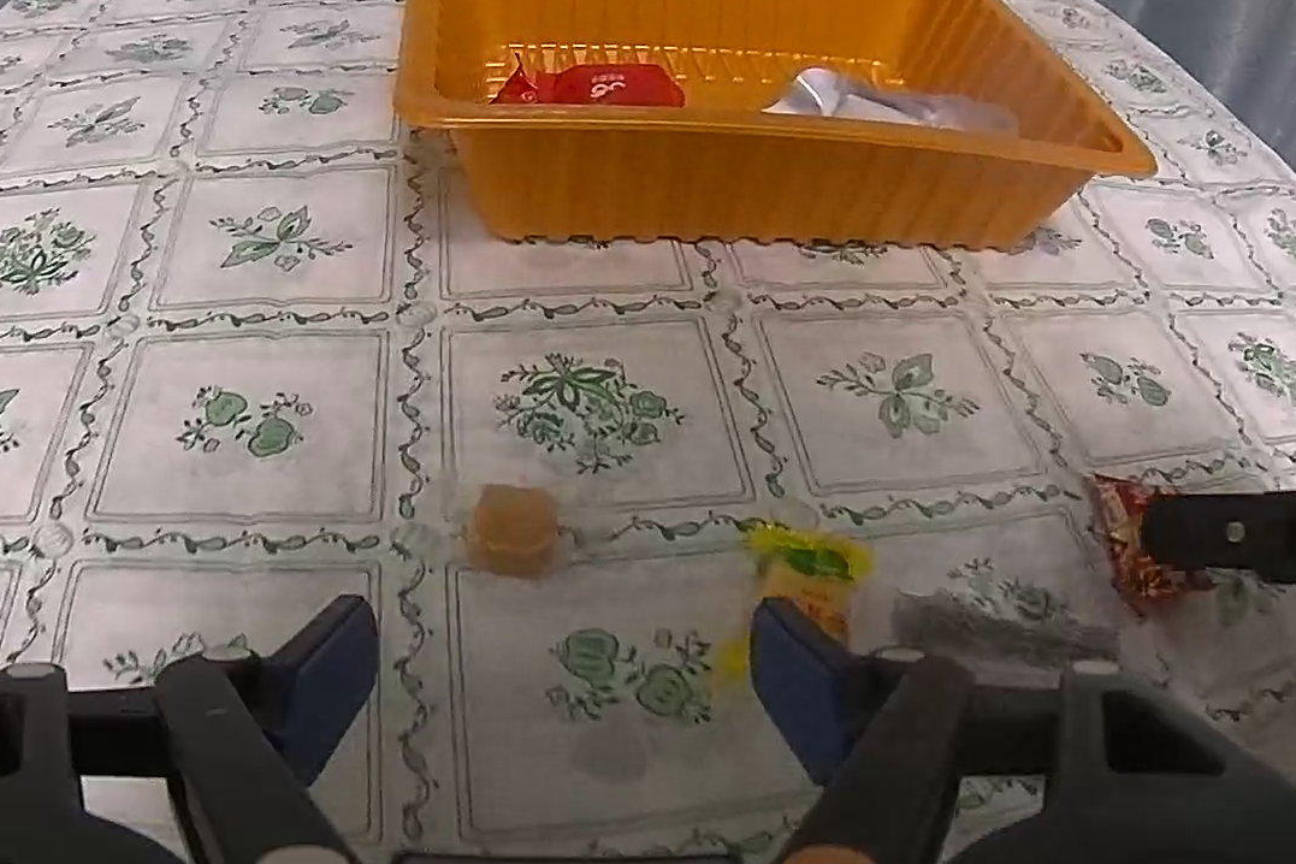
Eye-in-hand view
Suppose the yellow candy at (814, 575) is rotated so it points at the red-brown snack packet at (1131, 554). Does it then point left or right in the camera's view? Answer: right
If a detector's box slid from the brown sweet at (513, 527) onto the yellow candy at (814, 575) by mistake, did it slide left or right? Answer: right
